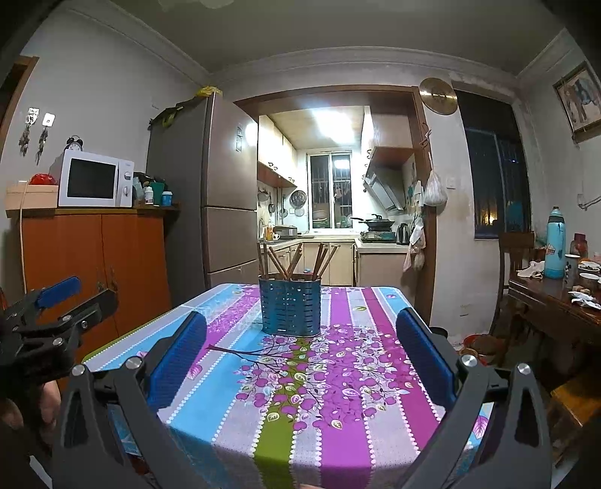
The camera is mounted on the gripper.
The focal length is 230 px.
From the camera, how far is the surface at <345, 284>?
135.5 inches
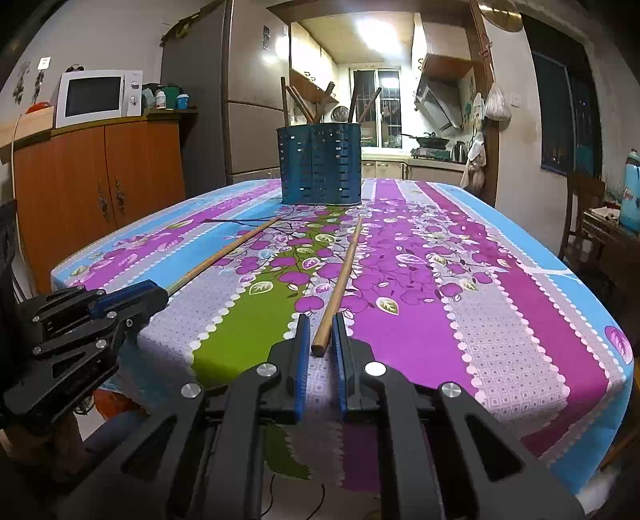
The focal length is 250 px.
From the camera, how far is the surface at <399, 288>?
6.6 inches
